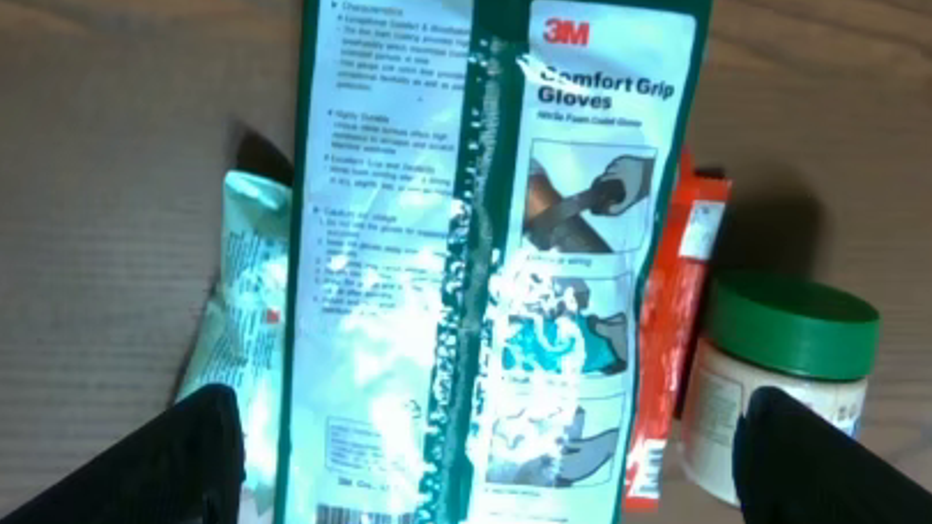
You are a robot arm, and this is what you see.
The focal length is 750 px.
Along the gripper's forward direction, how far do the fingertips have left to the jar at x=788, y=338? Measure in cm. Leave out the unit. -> 15.2
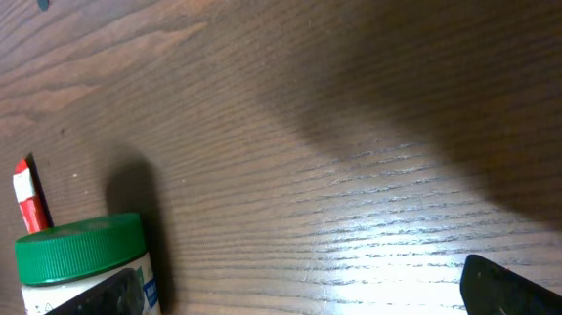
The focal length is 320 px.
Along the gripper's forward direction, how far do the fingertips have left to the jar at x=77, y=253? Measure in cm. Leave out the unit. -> 6.3
